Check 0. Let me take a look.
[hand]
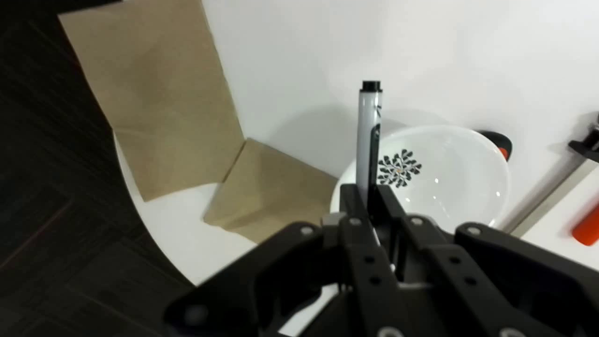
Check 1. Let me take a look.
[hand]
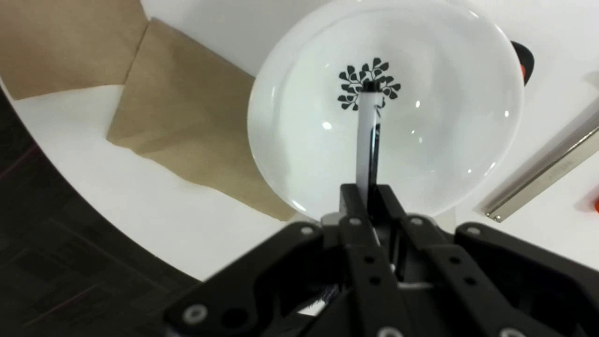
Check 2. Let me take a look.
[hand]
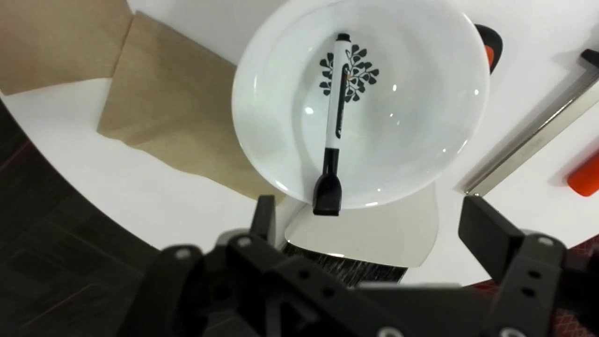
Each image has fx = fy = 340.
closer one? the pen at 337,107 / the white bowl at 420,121 The pen is the nearer one.
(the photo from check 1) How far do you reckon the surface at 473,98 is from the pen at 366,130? 87 mm
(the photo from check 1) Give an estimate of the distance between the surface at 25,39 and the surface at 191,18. 99 mm or so.
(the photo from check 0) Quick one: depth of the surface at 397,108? About 307 mm from the camera.
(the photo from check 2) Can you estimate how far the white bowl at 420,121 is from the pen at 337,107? roughly 70 mm
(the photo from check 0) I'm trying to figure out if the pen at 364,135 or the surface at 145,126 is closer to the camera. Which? It's the pen at 364,135.
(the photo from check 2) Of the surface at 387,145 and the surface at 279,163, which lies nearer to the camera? Pretty sure it's the surface at 279,163.
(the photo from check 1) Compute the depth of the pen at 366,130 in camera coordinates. Estimated at 156 mm.
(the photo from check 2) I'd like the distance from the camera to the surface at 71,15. The camera is 215 mm from the surface at 71,15.
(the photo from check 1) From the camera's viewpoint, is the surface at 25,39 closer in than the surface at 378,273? No.
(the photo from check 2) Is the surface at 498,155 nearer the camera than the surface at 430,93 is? No.
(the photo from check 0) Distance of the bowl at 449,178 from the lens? The depth is 312 mm.
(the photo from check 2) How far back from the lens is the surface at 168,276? It's about 96 mm away.
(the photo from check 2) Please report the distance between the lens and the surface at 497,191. I'd say 332 mm.
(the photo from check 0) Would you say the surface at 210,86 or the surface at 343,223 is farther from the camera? The farther one is the surface at 210,86.
